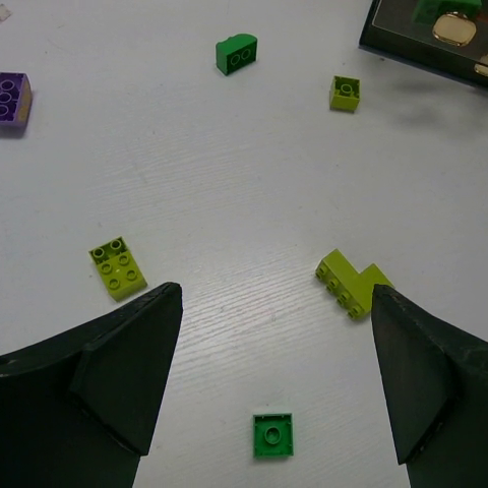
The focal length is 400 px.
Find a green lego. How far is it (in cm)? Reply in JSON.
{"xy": [119, 271], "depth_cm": 35.2}
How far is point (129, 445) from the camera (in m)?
0.103
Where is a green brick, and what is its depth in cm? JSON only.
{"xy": [272, 427], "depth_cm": 32.3}
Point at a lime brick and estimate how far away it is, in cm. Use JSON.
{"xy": [345, 88], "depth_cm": 47.3}
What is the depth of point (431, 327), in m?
0.099
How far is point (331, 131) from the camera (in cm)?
46.8
